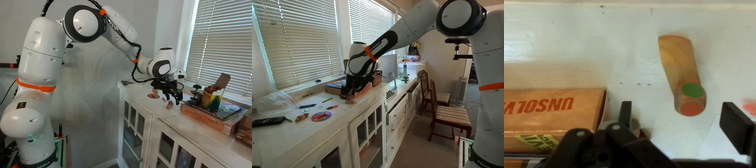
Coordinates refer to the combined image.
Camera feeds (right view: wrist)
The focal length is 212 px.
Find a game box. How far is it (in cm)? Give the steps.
Location: (577, 106)
Endpoints: (527, 89), (528, 153)
Size in pixels = sqrt((528 - 527)^2 + (153 - 89)^2) = 64 px
Real size: about 5.7 cm
Depth = focal length * real size / size in pixels = 212 * 5.7 / 64 = 18.9 cm
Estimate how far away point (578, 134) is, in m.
0.111
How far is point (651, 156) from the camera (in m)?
0.089
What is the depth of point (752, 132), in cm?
12.2
